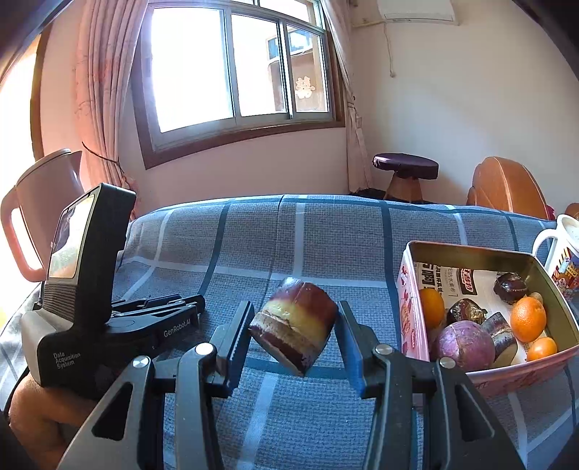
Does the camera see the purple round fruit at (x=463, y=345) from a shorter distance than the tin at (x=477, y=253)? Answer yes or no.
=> Yes.
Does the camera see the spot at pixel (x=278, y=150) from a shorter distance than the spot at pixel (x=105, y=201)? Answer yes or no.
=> No.
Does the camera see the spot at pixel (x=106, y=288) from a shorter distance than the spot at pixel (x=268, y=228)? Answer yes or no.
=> Yes.
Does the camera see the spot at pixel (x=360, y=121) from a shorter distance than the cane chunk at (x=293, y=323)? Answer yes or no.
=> No.
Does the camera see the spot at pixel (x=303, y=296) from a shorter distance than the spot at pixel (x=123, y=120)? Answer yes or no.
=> Yes.
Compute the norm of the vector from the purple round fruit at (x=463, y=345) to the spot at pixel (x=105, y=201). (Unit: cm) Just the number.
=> 22.7
